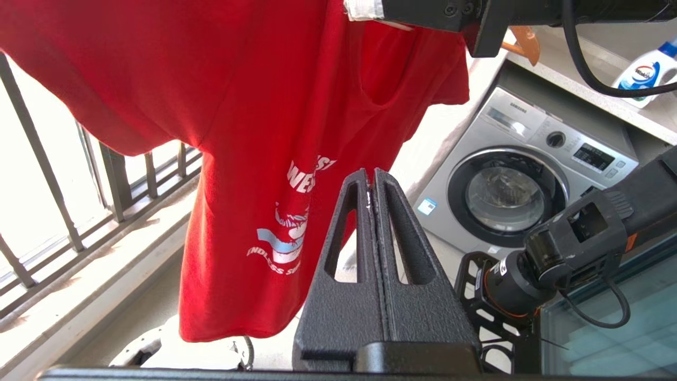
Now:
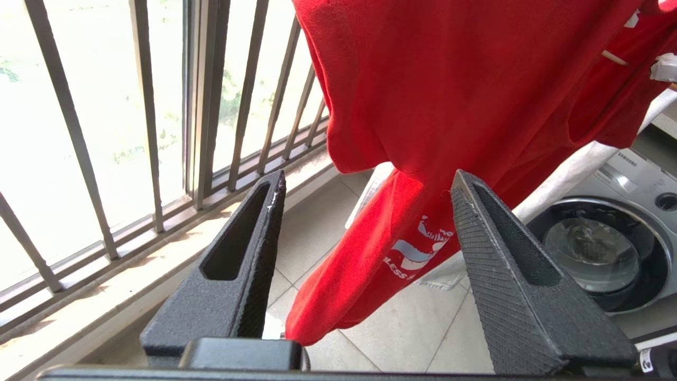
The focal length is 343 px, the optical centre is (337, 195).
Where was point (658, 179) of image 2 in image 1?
[544, 121]
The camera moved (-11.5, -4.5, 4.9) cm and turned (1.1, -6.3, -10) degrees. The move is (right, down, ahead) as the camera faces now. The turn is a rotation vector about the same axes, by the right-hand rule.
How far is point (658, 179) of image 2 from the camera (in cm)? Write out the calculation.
Same point in image 1: (544, 121)
Lens distortion: small
Corrected for the turn = (544, 121) rotated by (-1.1, 6.3, 10) degrees = (609, 166)
Disparity in x = 609 - 658 = -49 px
Pixels from centre = 609 - 337 = 272 px
Depth = (focal length * move right - pixels from centre * move ahead) / disparity = (343 * (-11.5) - 272 * 4.9) / (-49) = (-3944.5 - 1332.8) / (-49) = -5277.3 / (-49) = 107.7 cm
